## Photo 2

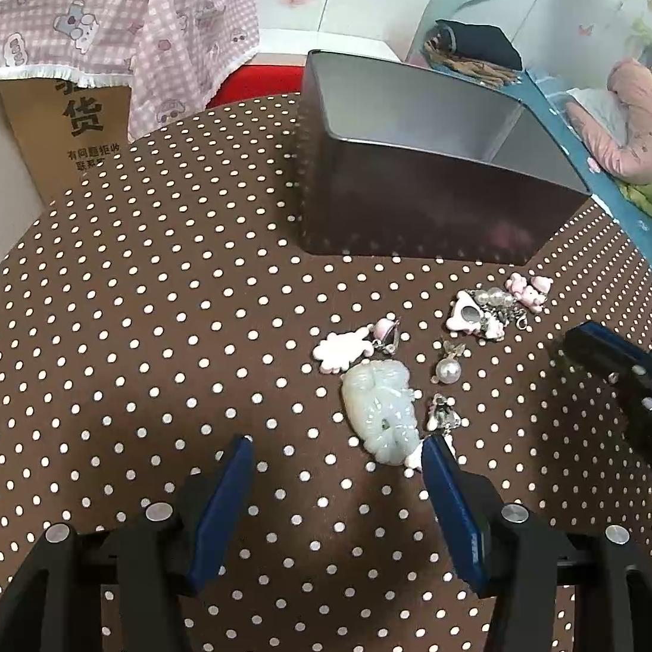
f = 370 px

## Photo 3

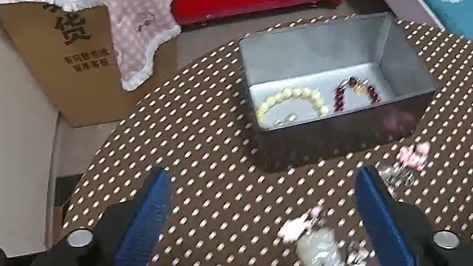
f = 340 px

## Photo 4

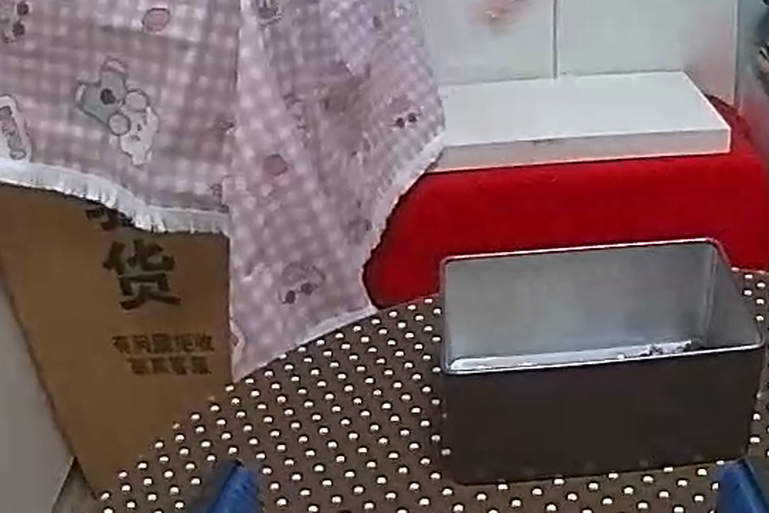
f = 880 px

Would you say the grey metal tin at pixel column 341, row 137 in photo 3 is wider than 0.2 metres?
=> No
